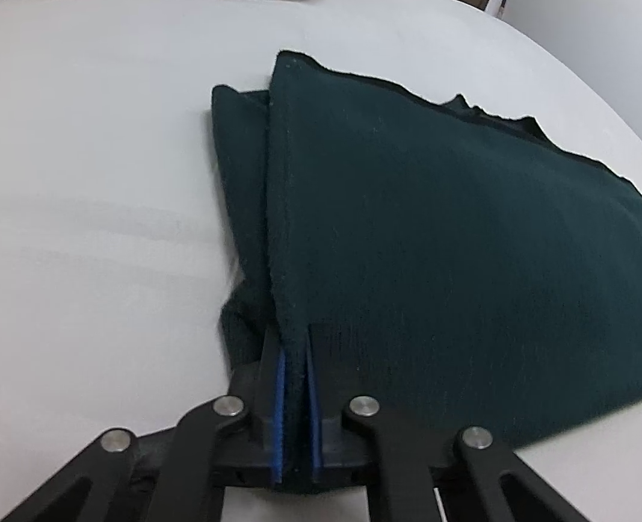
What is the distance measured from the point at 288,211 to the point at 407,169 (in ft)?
0.27

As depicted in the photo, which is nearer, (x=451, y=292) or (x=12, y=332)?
(x=12, y=332)

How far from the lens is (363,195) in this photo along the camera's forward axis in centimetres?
17.9

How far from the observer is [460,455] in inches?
2.64

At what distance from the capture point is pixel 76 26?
28.1 cm

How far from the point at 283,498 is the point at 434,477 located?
59 mm

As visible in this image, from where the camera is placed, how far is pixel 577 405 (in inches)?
5.69

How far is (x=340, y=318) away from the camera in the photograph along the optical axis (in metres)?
0.14

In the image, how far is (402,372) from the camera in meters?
0.13

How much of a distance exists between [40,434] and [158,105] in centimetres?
21.3

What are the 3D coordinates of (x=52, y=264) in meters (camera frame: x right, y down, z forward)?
(-0.119, 0.003, 0.131)

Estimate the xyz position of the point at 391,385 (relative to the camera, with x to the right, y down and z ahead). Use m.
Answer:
(0.026, 0.046, 0.129)

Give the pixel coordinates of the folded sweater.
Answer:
(459, 244)

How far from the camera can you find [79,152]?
17.5 centimetres

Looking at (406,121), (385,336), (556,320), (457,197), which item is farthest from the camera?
(406,121)

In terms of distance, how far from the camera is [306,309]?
0.13 meters

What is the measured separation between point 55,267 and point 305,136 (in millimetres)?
146

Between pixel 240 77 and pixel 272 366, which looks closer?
pixel 272 366
